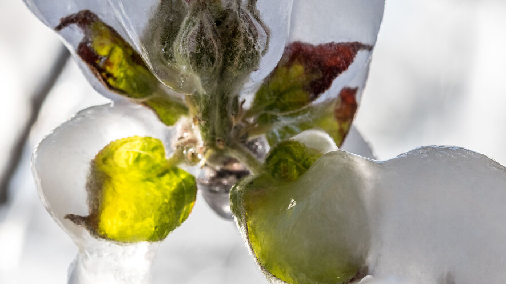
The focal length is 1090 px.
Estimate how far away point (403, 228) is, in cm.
12.3
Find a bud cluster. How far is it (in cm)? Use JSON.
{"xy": [207, 32], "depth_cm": 12.7}
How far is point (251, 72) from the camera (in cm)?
13.2
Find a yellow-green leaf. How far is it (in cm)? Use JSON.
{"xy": [120, 67], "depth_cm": 14.5}
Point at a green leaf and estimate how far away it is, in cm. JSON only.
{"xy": [305, 220], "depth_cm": 12.5}
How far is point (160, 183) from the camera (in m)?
0.145
